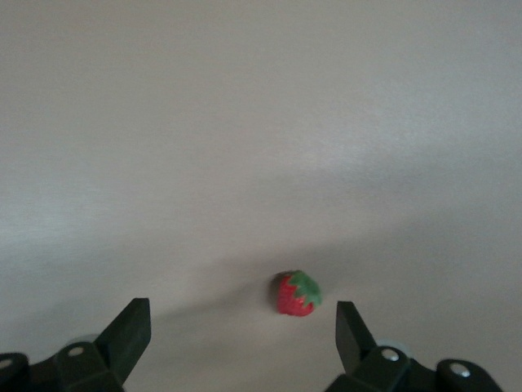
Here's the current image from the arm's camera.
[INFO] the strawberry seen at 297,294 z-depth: 21.8 centimetres
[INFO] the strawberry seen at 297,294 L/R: Right
